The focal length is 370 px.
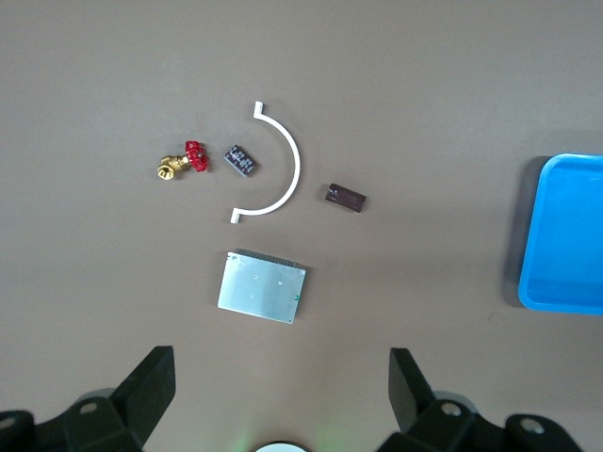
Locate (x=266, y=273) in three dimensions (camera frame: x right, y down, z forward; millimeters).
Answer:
(-63, 71, 601)

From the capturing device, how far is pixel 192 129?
1.955 feet

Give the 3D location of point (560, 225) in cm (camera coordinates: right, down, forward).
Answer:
(43.8, -0.8, 62.0)

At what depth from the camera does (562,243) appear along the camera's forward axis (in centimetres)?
62.6

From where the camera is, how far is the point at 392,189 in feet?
2.013

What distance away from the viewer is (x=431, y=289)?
645mm

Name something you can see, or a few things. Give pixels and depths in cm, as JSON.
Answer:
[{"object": "small black capacitor", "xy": [241, 160], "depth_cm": 58.0}]

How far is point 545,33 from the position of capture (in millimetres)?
569

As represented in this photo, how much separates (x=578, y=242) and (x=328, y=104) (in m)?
0.490

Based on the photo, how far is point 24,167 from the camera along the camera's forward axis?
60.6cm

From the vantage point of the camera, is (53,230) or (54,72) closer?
(54,72)

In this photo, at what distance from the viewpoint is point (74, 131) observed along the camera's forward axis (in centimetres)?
59.6

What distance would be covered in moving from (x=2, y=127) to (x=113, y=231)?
24.0 centimetres

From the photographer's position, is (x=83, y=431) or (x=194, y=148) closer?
(x=83, y=431)

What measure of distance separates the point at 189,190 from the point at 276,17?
12.14 inches

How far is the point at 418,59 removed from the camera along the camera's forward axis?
0.577 m

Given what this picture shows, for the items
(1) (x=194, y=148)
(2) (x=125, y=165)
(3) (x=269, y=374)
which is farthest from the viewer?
(3) (x=269, y=374)

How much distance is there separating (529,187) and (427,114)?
0.217 m
